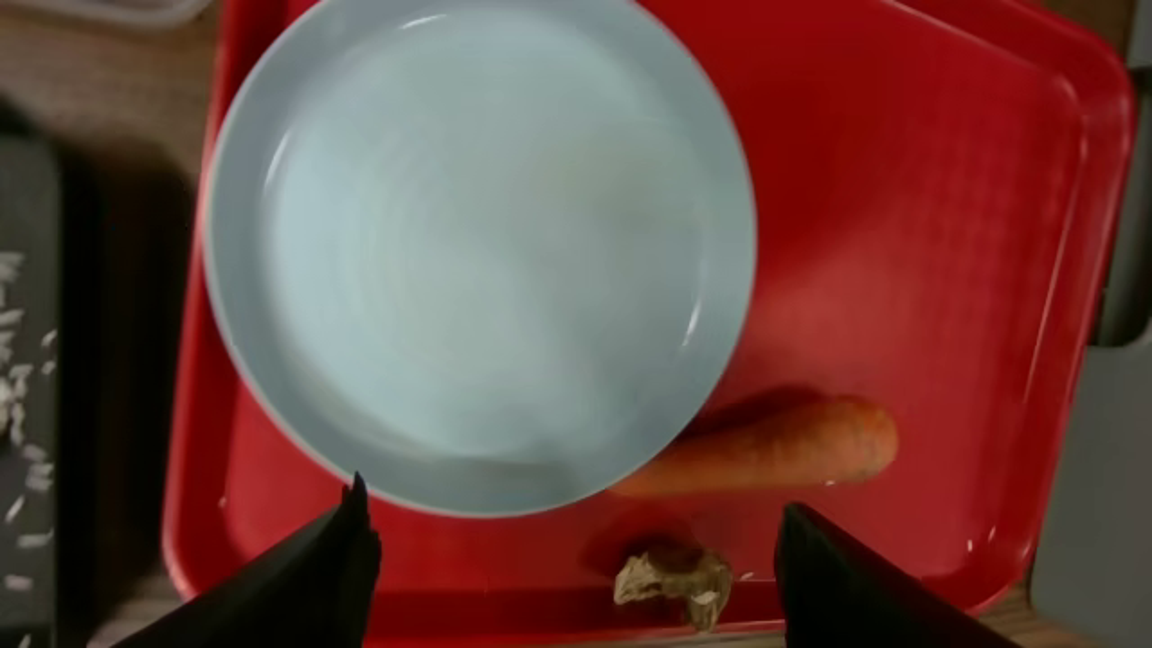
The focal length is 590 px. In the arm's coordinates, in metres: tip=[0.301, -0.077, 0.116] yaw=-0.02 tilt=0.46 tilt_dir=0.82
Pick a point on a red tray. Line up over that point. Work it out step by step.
Red tray: pixel (933, 110)
Going straight down, the gripper lands at: (466, 379)
Gap right in the image ≈ 0.218 m
Gap up in the image ≈ 0.114 m
Image right, in the arm's axes = (cos(yaw), sin(yaw)) = (cos(-0.02), sin(-0.02)) = (1.000, -0.020)
Image up, in the arm's axes = (-sin(yaw), cos(yaw)) = (0.020, 1.000)
Move = gap right * image right + gap up * image up = 0.218 * (1.000, -0.020) + 0.114 * (0.020, 1.000) = (0.220, 0.110) m
New position = tip + move = (0.301, -0.077) + (0.220, 0.110) = (0.521, 0.033) m
Distance to move = sqrt(0.220^2 + 0.110^2) = 0.246 m
Already lined up (within 0.02 m)? 0.246 >= 0.02, so no
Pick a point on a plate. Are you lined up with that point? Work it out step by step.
Plate: pixel (481, 233)
Going straight down, the gripper lands at: (466, 379)
Gap right in the image ≈ 0.006 m
Gap up in the image ≈ 0.052 m
Image right, in the arm's axes = (cos(yaw), sin(yaw)) = (cos(-0.02), sin(-0.02)) = (1.000, -0.020)
Image up, in the arm's axes = (-sin(yaw), cos(yaw)) = (0.020, 1.000)
Move = gap right * image right + gap up * image up = 0.006 * (1.000, -0.020) + 0.052 * (0.020, 1.000) = (0.007, 0.052) m
New position = tip + move = (0.301, -0.077) + (0.007, 0.052) = (0.308, -0.025) m
Distance to move = sqrt(0.007^2 + 0.052^2) = 0.052 m
Lined up (within 0.02 m)? 0.052 >= 0.02, so no
